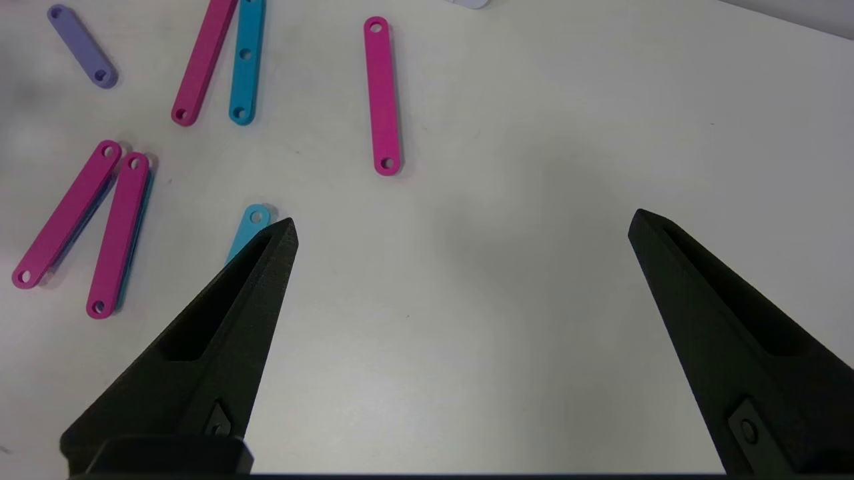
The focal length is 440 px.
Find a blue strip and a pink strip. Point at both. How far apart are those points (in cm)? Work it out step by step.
Blue strip: pixel (250, 24), depth ≈ 35.3 cm
Pink strip: pixel (93, 177), depth ≈ 33.6 cm
Difference across the image ≈ 17.3 cm
Depth difference = 35.3 - 33.6 = 1.7 cm
Straight-line distance = √(difference across the image² + depth difference²) = √(17.3² + 1.7²) = 17.4 cm
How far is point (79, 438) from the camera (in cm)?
6.3
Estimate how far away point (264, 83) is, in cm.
35.6
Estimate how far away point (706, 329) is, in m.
0.090
